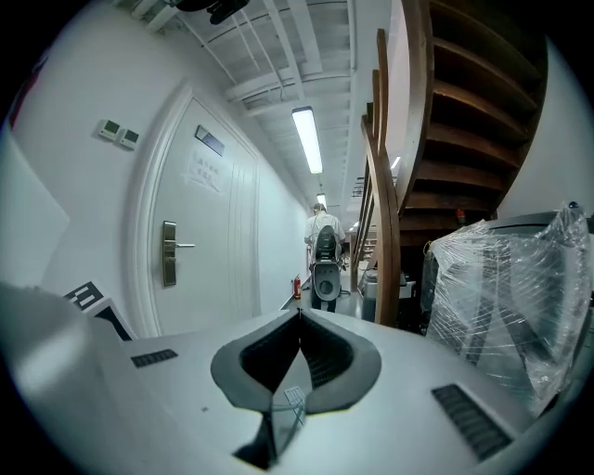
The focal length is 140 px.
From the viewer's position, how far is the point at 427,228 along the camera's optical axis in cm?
122.6

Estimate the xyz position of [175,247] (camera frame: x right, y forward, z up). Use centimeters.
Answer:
(-75.6, 68.9, -5.4)

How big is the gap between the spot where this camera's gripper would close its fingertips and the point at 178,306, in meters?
1.01

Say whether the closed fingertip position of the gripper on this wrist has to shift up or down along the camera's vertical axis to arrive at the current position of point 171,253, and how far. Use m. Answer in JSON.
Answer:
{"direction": "down", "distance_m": 0.038}

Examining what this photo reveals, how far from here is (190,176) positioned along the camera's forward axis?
0.79 metres

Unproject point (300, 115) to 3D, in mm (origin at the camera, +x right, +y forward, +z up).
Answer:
(5, 1241, 1348)

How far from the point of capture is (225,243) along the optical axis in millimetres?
1159

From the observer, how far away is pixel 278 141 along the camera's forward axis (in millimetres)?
2102

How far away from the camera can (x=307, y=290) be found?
3520 mm

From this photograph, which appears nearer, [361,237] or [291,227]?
[361,237]

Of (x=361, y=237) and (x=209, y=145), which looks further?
(x=361, y=237)

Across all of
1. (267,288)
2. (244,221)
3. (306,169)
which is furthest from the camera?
(306,169)

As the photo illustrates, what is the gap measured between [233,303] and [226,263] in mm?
399

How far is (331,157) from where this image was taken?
259.4 centimetres

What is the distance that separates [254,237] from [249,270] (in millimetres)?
393

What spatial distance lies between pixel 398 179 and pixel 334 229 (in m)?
1.02

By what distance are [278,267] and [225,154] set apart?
180.1cm

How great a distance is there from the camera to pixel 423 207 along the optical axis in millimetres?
1040

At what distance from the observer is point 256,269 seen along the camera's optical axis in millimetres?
1586

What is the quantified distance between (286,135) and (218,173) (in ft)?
5.06

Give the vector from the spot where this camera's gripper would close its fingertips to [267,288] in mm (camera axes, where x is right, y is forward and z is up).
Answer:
(-446, 1785, -665)

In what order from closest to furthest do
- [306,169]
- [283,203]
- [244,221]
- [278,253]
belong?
[244,221], [278,253], [283,203], [306,169]

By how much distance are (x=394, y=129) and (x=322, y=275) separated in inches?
78.86

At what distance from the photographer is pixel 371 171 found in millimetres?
1321

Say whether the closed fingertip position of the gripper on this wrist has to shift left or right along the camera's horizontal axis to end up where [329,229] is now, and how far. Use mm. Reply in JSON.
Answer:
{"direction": "right", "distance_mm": 399}

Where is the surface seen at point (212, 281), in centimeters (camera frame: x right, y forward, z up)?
(-69.3, 97.5, -34.2)

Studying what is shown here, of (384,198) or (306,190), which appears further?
(306,190)
